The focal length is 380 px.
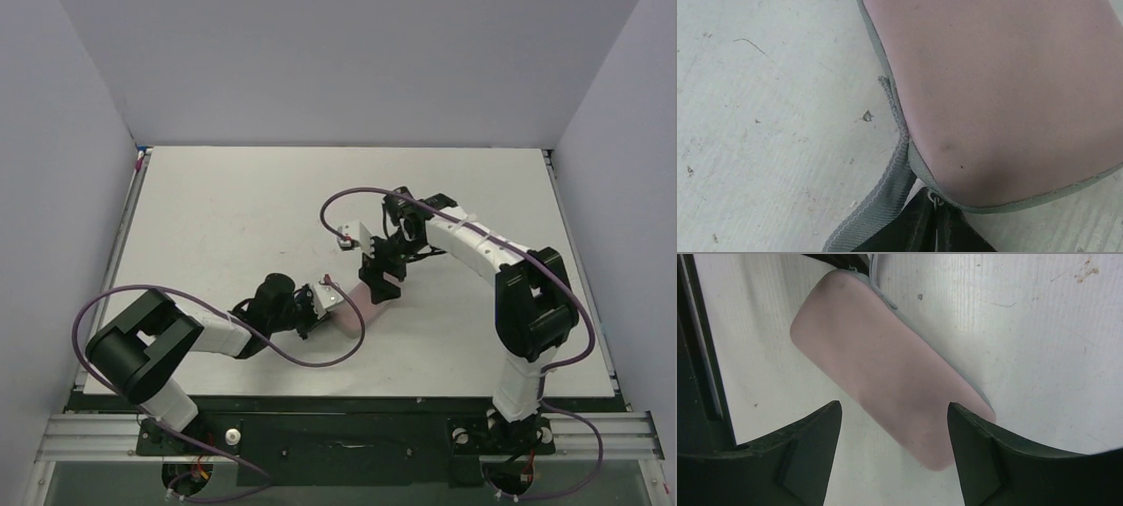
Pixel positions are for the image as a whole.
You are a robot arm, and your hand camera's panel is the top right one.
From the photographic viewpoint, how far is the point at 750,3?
198 millimetres

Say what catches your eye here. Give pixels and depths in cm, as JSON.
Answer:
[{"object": "case", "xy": [1001, 73], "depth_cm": 11.1}, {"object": "grey strap", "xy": [871, 212], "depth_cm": 15.1}]

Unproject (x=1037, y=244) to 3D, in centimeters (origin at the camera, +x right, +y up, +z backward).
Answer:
(5.4, -4.7, -13.9)

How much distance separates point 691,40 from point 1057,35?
0.17 metres

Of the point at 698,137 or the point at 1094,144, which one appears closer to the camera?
the point at 1094,144

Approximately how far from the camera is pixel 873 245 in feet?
0.29

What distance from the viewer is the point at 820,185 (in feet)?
0.55

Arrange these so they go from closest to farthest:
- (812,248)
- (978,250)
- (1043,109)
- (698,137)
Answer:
1. (978,250)
2. (1043,109)
3. (812,248)
4. (698,137)

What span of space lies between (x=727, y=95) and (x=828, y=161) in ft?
0.20

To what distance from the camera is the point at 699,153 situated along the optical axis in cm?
18.5

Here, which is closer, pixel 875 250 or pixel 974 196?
pixel 875 250

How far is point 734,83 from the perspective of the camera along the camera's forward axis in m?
0.19

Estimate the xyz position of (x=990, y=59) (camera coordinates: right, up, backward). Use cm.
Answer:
(2.7, 2.0, -11.3)

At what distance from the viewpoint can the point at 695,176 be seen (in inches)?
7.20

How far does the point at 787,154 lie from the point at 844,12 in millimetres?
71

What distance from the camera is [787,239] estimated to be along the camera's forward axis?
0.17 metres

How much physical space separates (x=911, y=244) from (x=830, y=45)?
0.390ft

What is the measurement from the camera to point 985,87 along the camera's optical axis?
0.363ft
